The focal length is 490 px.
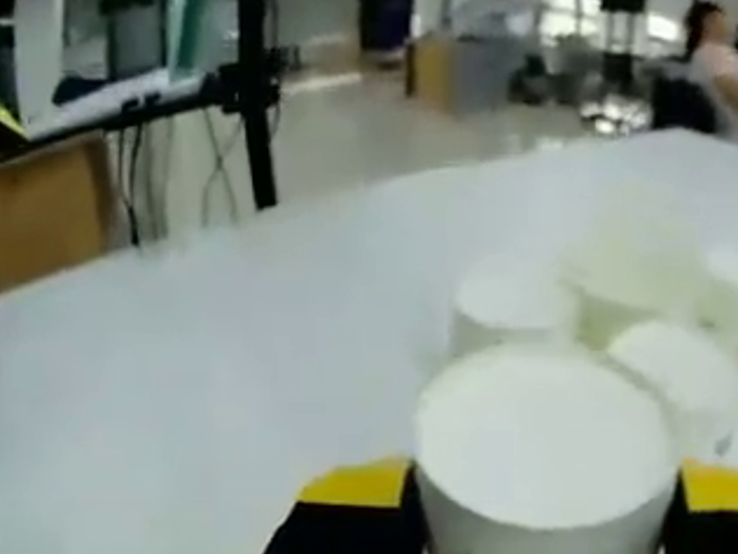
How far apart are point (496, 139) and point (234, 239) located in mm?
3808

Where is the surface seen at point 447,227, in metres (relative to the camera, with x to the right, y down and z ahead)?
(0.074, -0.047, 0.465)

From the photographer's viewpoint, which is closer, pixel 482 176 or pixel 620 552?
pixel 620 552

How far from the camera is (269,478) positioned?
0.751ft

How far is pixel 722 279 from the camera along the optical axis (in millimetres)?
184

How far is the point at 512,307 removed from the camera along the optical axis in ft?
0.619

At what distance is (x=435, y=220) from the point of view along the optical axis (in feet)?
1.577

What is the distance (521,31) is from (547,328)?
5.668 metres

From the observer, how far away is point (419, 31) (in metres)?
5.256

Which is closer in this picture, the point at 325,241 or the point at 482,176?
the point at 325,241

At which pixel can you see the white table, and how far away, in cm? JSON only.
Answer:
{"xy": [164, 379], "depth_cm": 30.2}

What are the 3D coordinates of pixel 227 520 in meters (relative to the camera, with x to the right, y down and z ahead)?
(-0.075, 0.111, 0.208)

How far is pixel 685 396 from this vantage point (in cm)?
13.1

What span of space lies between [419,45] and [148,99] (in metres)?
5.218

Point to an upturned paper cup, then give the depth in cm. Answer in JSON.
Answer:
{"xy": [542, 501], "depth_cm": 7.4}

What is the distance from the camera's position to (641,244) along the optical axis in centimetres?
22.3

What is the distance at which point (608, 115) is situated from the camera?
4211 mm

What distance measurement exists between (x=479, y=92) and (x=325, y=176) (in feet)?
7.791

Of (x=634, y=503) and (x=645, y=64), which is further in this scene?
(x=645, y=64)
